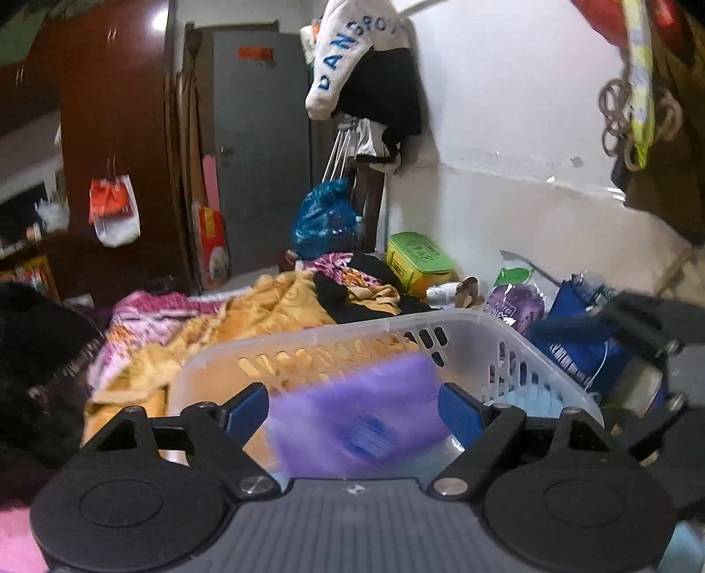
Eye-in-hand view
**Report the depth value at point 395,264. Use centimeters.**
About 123 cm

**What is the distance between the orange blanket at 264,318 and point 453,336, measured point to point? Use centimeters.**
About 81 cm

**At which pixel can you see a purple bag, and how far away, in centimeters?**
515,303, 85 cm

